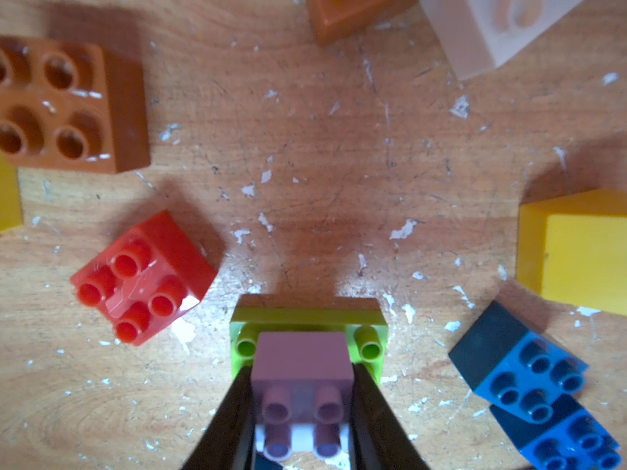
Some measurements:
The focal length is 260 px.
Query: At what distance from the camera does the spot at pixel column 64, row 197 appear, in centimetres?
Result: 9.5 cm.
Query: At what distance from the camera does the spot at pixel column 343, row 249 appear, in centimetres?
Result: 10.7 cm.
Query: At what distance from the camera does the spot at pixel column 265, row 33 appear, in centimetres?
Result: 8.3 cm.
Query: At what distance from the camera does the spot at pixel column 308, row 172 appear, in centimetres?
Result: 9.7 cm.
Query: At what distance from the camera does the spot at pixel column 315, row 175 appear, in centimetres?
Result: 9.7 cm.
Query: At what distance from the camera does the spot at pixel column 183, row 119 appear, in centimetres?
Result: 8.9 cm.
